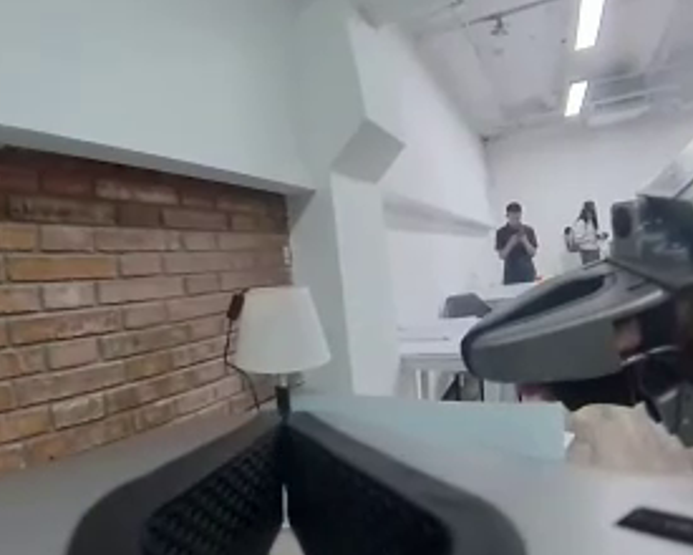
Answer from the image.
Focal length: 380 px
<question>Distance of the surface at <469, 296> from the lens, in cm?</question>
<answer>About 280.2 centimetres</answer>
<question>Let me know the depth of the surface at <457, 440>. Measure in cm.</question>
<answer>About 80.7 centimetres</answer>
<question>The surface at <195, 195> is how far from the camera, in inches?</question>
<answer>About 36.2 inches</answer>
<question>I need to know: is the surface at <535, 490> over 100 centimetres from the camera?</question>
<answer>No</answer>
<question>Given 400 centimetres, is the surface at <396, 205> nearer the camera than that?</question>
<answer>Yes</answer>
